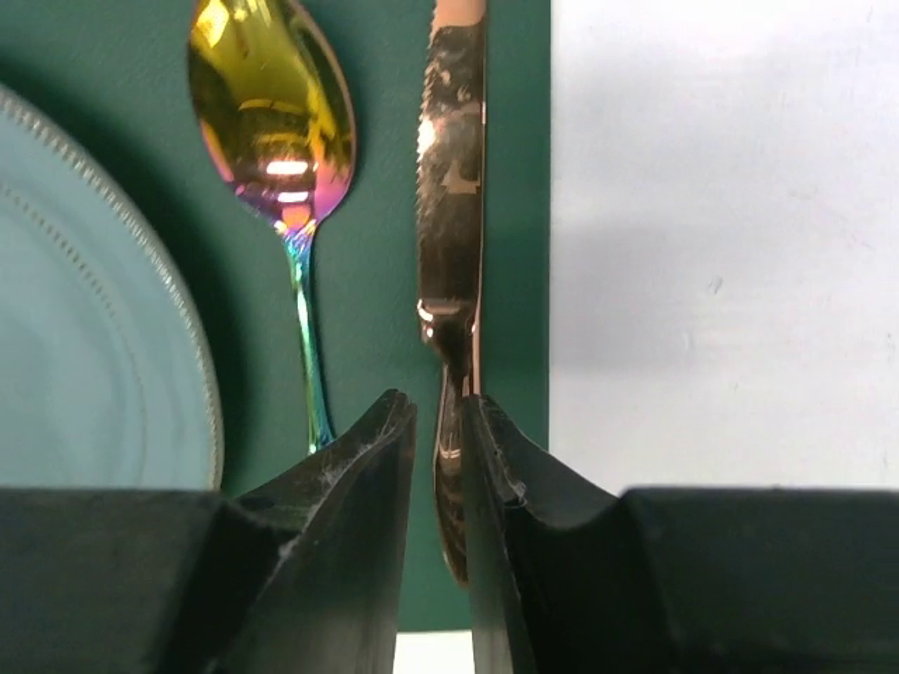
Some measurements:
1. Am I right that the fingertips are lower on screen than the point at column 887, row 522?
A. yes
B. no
B.
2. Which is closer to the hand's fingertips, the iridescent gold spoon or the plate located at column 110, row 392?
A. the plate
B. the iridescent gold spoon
B.
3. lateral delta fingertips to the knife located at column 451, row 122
Right: 0.004 metres.
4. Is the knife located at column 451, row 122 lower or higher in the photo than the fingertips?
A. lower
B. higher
B.
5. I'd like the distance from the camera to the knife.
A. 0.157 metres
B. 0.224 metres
A.
